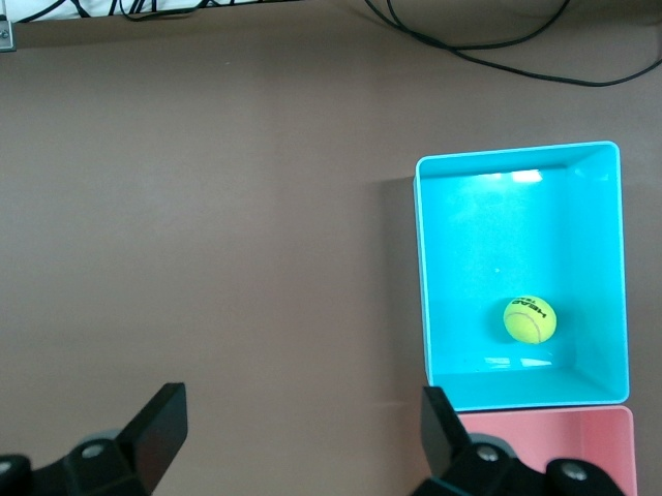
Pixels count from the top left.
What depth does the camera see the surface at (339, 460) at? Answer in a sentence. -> The surface at (339, 460) is at a depth of 61.3 cm.
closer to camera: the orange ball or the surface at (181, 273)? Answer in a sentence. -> This image doesn't seem to have an orange ball in it.
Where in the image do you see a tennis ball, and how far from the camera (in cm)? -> (529, 319), 52.9 cm
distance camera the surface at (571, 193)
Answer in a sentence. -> The camera sees the surface at (571, 193) at a depth of 57.0 cm.
